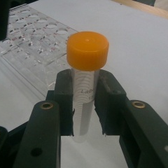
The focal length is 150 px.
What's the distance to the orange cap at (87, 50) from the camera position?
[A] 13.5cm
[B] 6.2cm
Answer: [B] 6.2cm
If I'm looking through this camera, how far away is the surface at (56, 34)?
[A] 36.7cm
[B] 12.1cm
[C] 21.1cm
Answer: [C] 21.1cm
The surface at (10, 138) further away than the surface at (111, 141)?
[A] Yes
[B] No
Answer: [B] No
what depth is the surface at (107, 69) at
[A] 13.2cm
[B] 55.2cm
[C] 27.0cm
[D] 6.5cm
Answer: [C] 27.0cm
